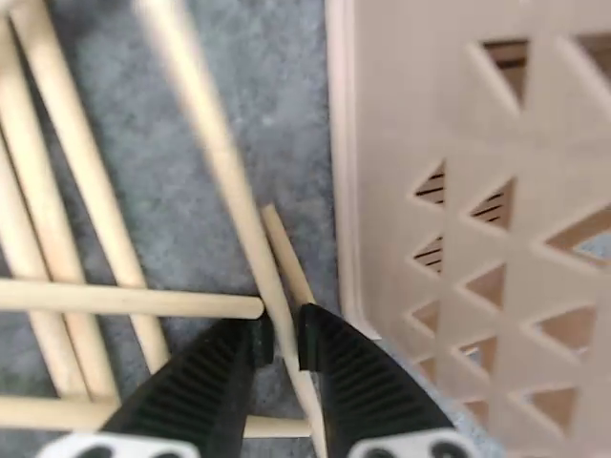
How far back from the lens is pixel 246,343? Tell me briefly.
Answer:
Relative to the camera, pixel 246,343 sits at a depth of 11.0 cm.
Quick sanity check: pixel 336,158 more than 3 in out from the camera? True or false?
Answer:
True
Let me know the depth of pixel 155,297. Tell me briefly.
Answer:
From the viewpoint of this photo, pixel 155,297 is 11.0 cm away.
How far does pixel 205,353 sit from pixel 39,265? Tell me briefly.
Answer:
Going straight from pixel 39,265 to pixel 205,353 covers 4.2 cm.
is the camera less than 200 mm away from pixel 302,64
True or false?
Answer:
True
